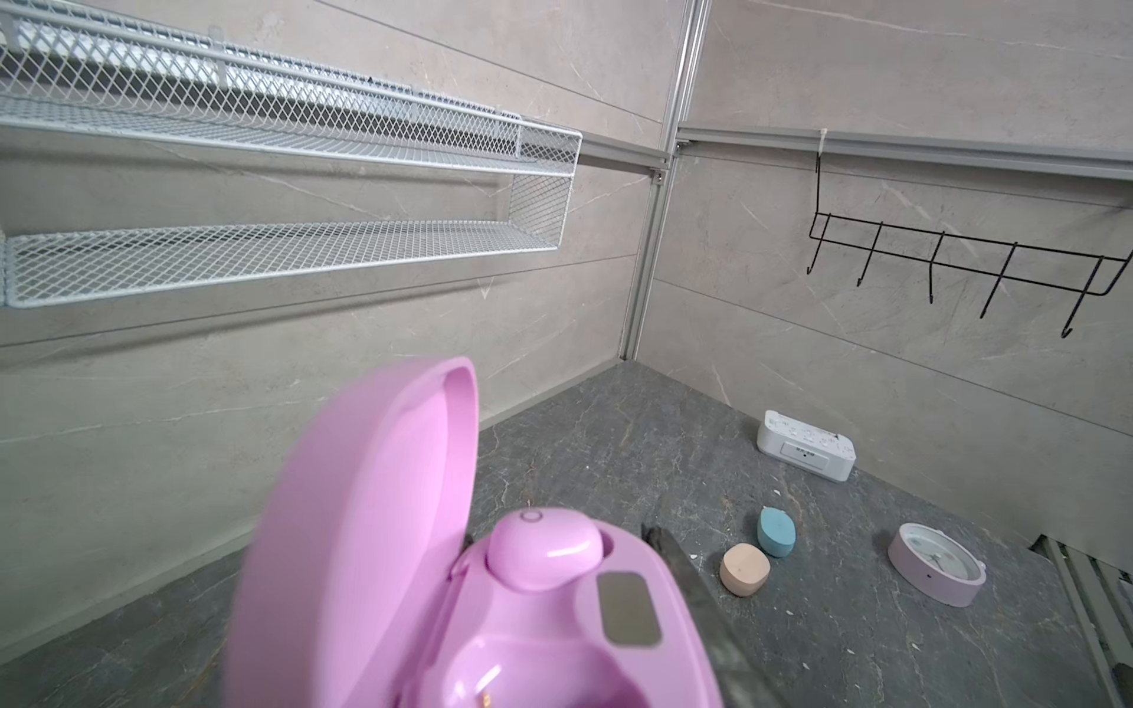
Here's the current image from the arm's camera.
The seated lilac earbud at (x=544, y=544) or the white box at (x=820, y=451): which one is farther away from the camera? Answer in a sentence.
As for the seated lilac earbud at (x=544, y=544) and the white box at (x=820, y=451), the farther away is the white box.

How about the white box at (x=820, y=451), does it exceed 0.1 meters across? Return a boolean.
false

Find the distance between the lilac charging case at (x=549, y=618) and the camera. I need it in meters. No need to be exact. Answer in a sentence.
The z-distance from the camera to the lilac charging case at (x=549, y=618) is 0.06 meters.

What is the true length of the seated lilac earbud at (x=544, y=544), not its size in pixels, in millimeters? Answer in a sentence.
A ruler laid along the seated lilac earbud at (x=544, y=544) would read about 21 millimeters.

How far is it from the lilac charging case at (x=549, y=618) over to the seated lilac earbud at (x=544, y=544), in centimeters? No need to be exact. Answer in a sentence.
The real-world distance between the lilac charging case at (x=549, y=618) and the seated lilac earbud at (x=544, y=544) is approximately 1 centimeter.

